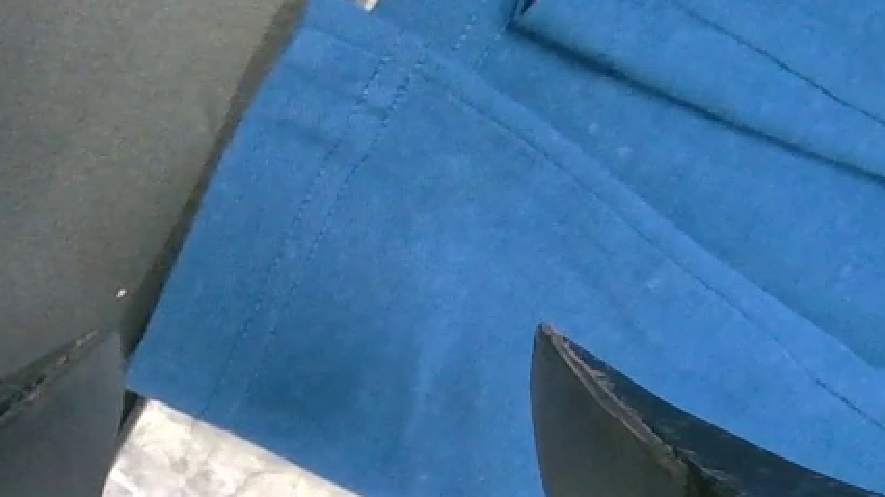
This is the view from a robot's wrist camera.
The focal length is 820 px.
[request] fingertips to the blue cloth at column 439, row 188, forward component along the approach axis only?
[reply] Roughly 42 millimetres ahead of the tips.
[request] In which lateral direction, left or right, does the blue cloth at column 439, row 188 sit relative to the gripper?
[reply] Right, as far as I can tell.
